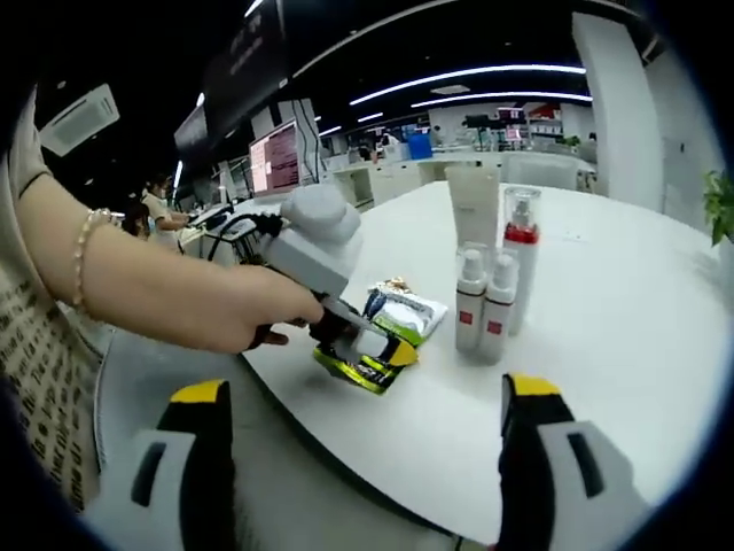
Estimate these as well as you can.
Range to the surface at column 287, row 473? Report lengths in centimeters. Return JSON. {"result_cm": 17.8}
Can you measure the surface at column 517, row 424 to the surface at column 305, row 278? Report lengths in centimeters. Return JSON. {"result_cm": 15.7}
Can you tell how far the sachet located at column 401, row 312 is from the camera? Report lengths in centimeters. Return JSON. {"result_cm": 30.0}
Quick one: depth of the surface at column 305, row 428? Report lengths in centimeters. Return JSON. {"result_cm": 20.3}
